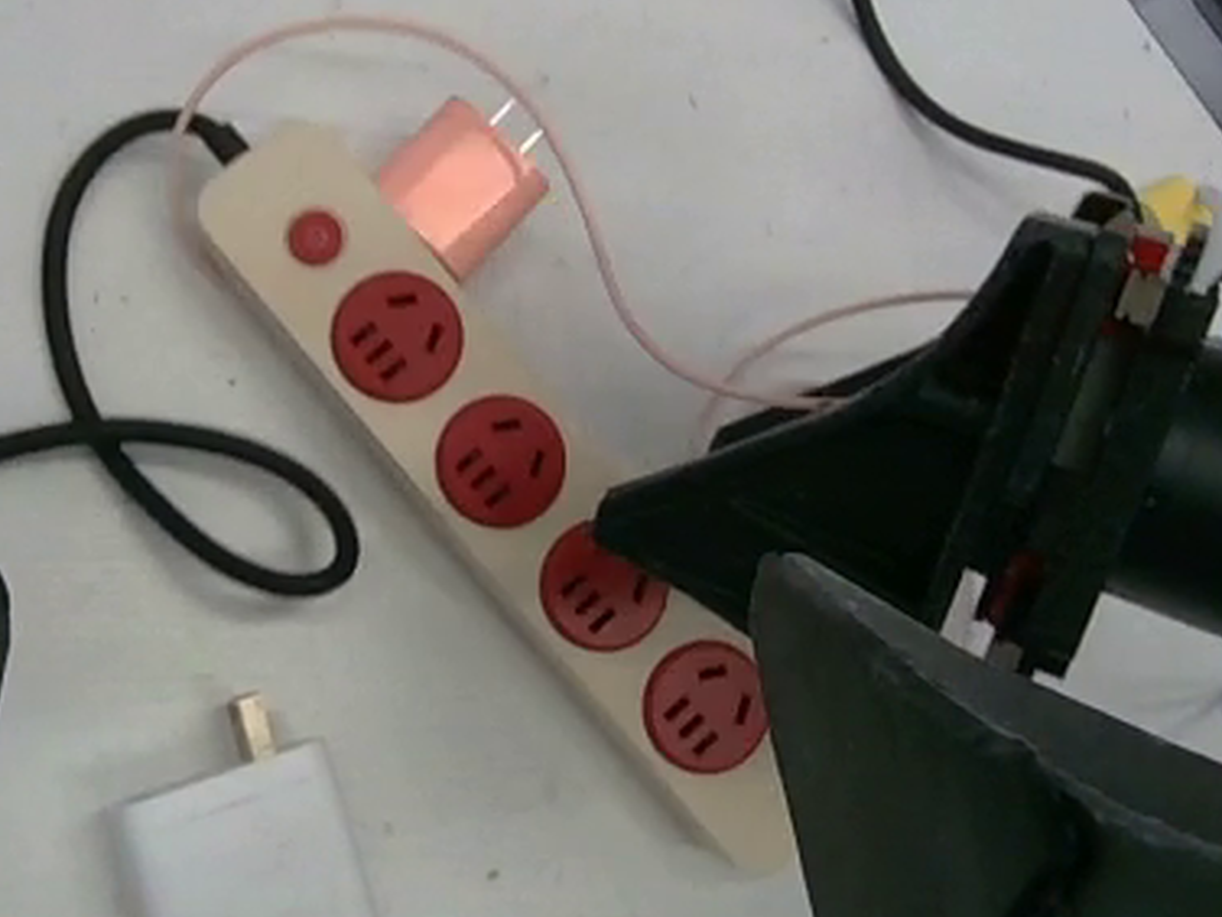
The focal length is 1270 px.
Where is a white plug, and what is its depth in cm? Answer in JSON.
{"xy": [242, 863], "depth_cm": 30.0}
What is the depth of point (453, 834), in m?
0.351
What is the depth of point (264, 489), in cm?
36.0
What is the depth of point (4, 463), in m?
0.337
